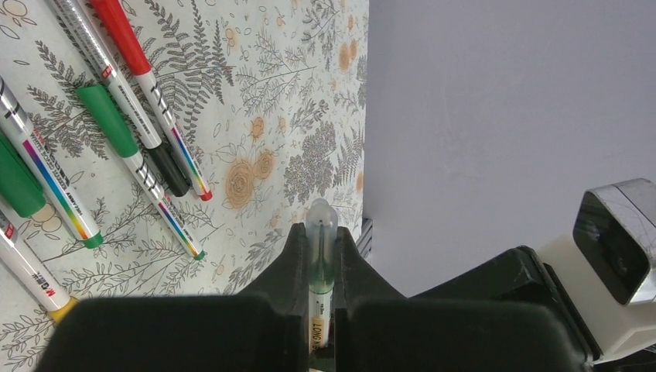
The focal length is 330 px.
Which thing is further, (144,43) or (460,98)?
(460,98)

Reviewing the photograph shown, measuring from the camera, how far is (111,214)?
0.192m

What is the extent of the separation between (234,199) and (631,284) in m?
0.266

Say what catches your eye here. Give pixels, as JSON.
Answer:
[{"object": "clear greenish cap", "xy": [321, 225]}]

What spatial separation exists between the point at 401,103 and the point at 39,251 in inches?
22.98

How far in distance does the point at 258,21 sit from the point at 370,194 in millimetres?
497

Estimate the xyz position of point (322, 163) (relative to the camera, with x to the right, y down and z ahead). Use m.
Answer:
(-0.010, -0.036, 0.468)

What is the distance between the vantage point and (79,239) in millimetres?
172

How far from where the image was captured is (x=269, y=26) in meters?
0.307

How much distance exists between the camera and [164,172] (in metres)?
0.213

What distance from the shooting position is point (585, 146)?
1.794ft

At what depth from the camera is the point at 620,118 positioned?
51.6cm

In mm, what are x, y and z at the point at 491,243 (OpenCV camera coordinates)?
(327, 109, 668)

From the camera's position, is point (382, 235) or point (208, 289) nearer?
point (208, 289)

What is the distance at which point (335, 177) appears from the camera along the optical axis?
0.518 meters

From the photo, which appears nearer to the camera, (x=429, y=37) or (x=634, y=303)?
(x=634, y=303)

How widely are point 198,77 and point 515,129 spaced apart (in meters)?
0.541

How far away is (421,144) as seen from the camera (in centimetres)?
65.2
